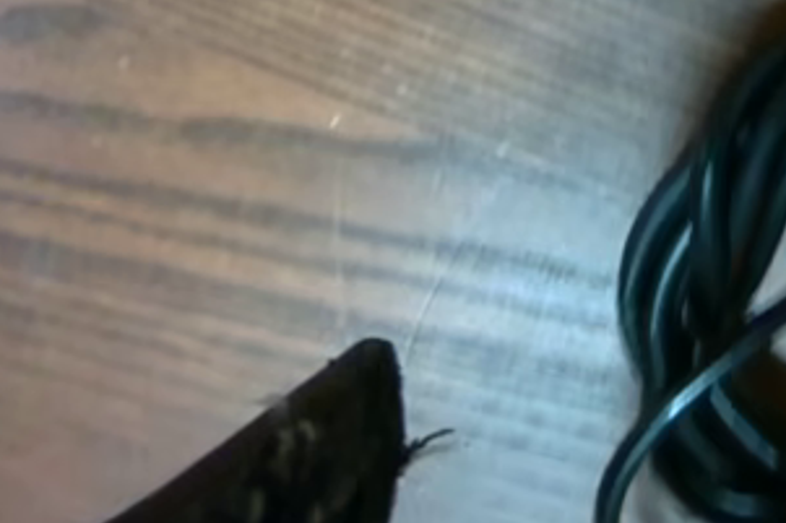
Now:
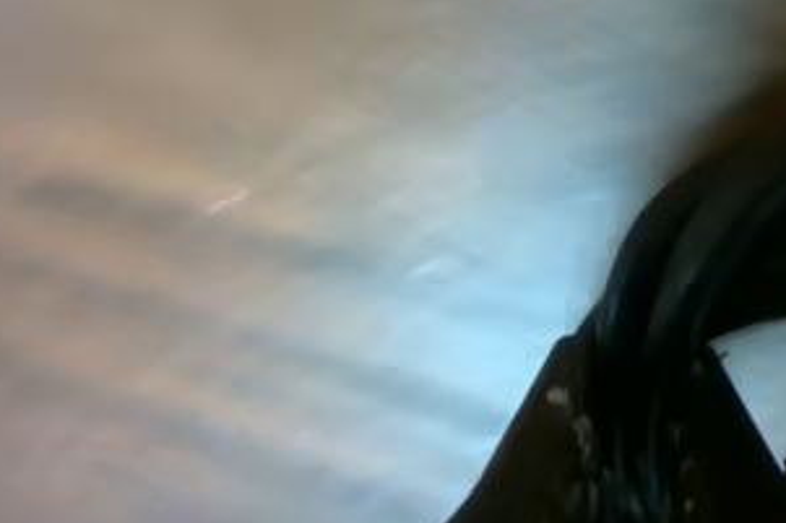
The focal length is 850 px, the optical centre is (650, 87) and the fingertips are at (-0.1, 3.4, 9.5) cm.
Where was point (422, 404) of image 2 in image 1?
[504, 266]
